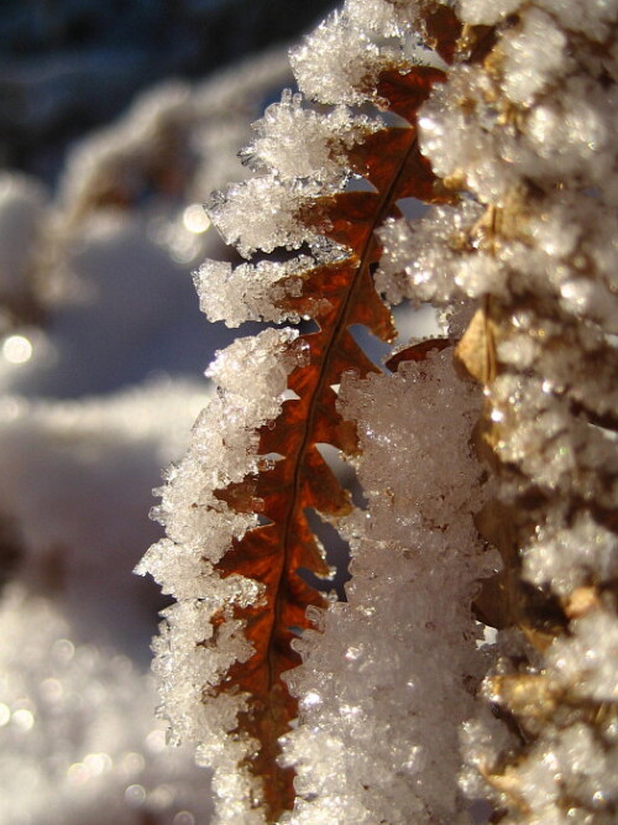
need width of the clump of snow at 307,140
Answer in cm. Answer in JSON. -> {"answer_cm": 0.8}
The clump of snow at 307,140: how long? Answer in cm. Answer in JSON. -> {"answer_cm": 1.3}
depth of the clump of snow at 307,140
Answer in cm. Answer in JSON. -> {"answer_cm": 12.0}
